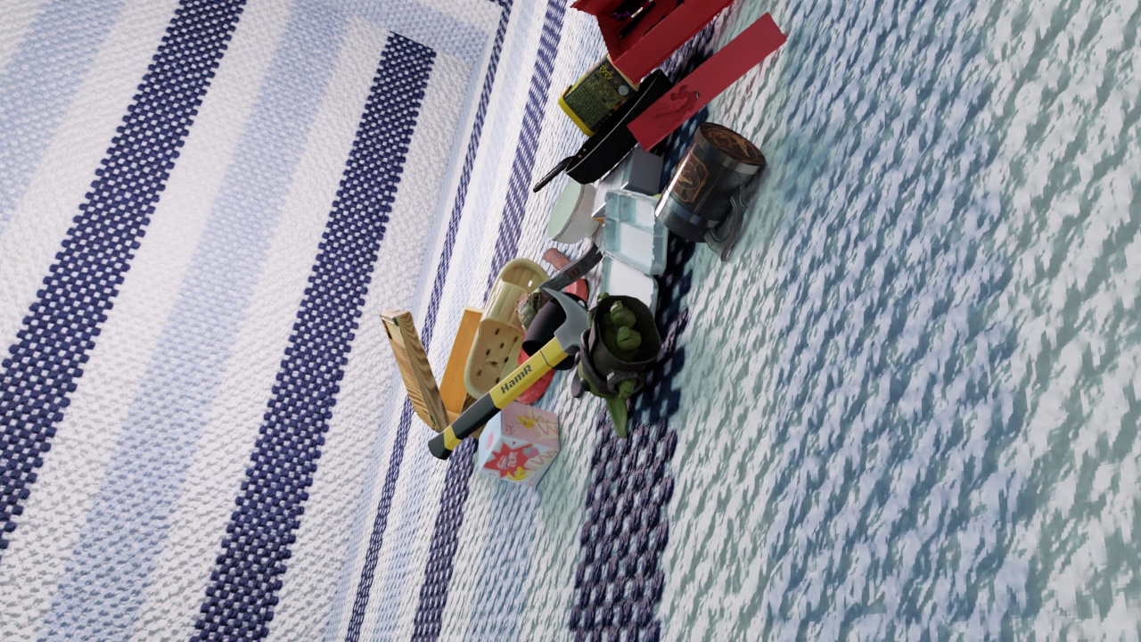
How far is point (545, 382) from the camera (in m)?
1.309
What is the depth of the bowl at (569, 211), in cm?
134.7
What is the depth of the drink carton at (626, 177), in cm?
119.3
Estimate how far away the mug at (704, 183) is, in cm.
89.1
